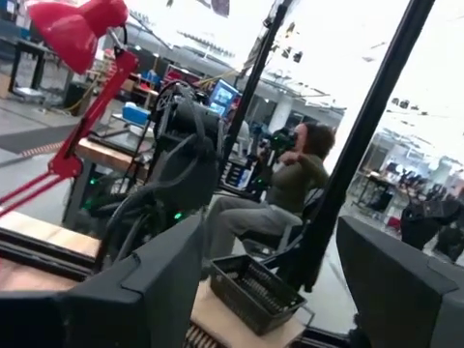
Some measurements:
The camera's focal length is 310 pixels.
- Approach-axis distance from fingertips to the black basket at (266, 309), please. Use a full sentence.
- Ignoring sideways offset, the black basket at (266, 309) is ahead of the fingertips along the approach axis by 12.0in.
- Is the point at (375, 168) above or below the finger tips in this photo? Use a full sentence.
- The point at (375, 168) appears above the finger tips in the photo.
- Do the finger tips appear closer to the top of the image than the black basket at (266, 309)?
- Yes.
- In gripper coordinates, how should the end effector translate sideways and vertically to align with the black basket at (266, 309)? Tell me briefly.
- Move the gripper 0.8in right and 12.6in down.
